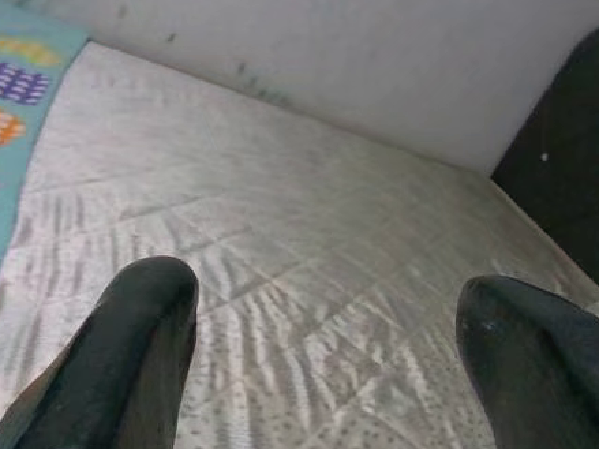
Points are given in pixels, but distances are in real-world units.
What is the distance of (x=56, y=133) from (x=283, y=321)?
18.13 inches

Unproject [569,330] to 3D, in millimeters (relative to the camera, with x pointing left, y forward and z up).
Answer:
(-37, 76, -15)

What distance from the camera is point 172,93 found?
1190mm

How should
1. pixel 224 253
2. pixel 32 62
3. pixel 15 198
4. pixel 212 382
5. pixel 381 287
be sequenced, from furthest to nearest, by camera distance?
pixel 32 62 → pixel 381 287 → pixel 224 253 → pixel 15 198 → pixel 212 382

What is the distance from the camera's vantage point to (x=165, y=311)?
0.272ft

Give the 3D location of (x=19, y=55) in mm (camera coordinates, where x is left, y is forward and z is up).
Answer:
(499, 1007, 301)

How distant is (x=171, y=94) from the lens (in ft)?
3.87

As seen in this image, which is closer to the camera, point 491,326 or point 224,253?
point 491,326

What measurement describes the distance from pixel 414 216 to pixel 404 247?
17.7 centimetres

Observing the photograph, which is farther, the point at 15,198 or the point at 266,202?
the point at 266,202

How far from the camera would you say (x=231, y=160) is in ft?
3.39

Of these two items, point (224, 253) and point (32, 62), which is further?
point (32, 62)

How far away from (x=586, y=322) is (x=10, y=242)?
2.099ft

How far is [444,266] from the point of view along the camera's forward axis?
40.77 inches

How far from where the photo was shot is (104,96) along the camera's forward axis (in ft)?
3.38

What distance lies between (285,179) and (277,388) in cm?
54.0

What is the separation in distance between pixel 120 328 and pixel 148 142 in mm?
917

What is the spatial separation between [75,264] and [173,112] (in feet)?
1.81

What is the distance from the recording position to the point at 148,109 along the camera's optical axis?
3.491 feet

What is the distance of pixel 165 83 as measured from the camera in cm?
121.7

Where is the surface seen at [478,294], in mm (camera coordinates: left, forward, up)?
(-32, 99, -13)

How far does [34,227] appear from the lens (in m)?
0.65

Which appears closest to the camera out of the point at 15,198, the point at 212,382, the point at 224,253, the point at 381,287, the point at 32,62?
the point at 212,382
